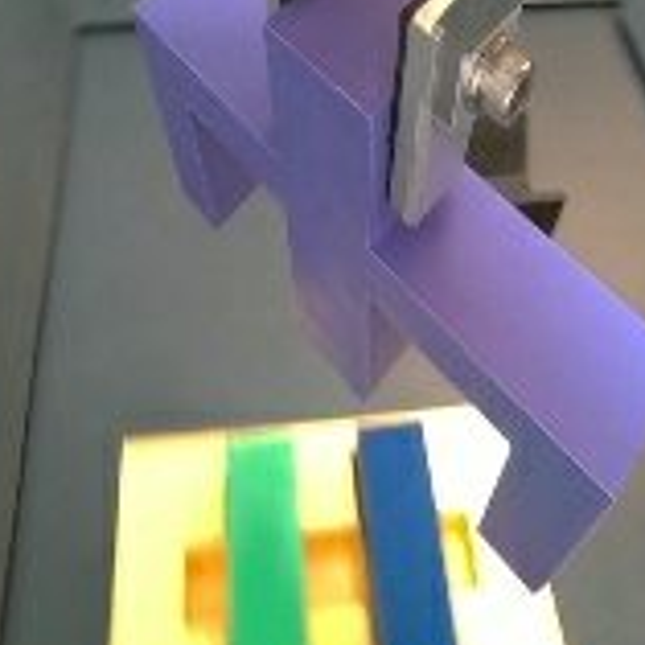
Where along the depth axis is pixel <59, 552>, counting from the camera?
approx. 40.7 cm
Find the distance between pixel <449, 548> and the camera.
approx. 38.7 cm
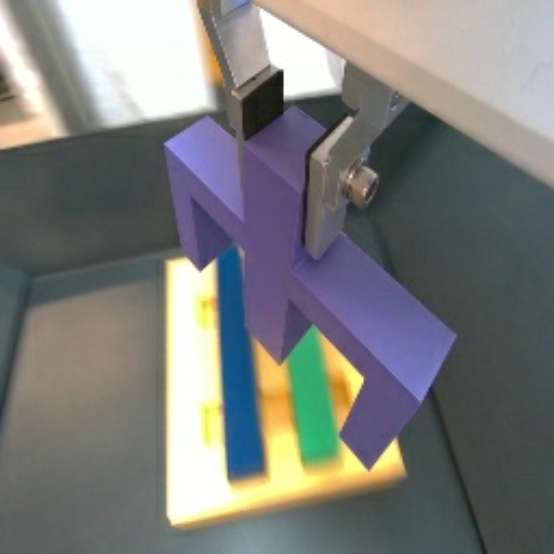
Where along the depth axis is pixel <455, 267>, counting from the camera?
approx. 41.2 cm
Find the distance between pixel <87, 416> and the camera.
approx. 41.3 cm
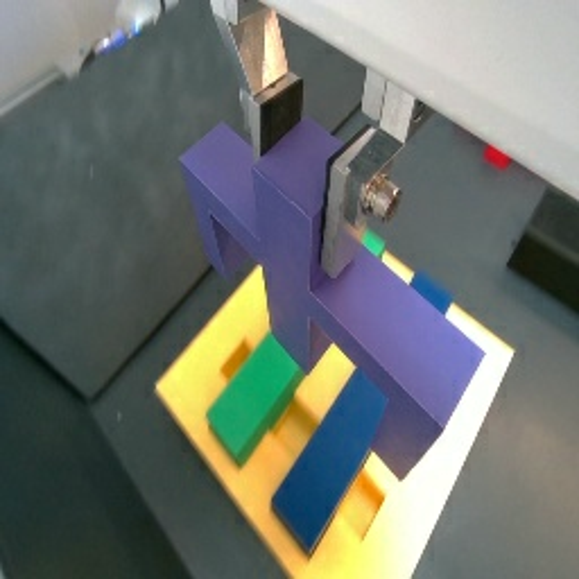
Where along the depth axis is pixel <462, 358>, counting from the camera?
approx. 14.0 cm
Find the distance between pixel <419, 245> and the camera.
approx. 44.0 cm
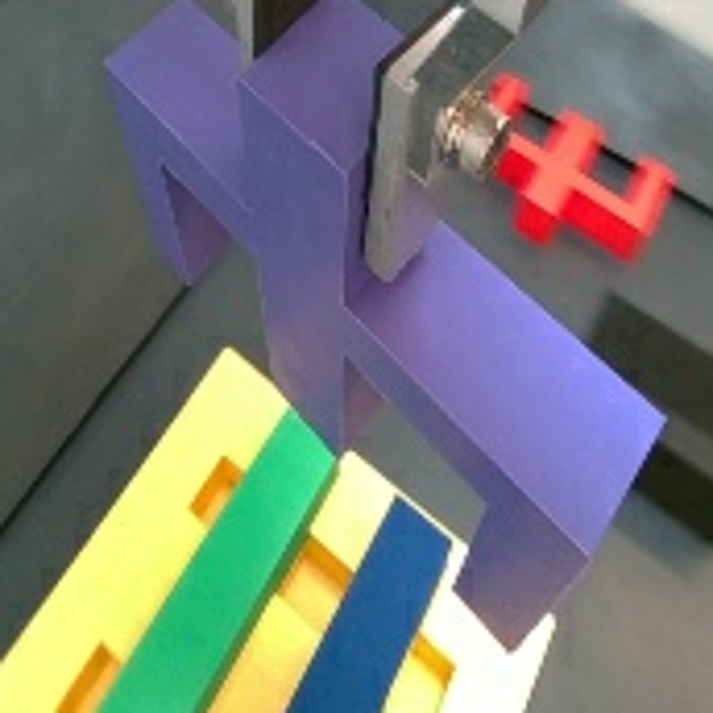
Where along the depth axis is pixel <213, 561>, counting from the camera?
approx. 33.6 cm
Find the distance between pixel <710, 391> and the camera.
approx. 48.2 cm
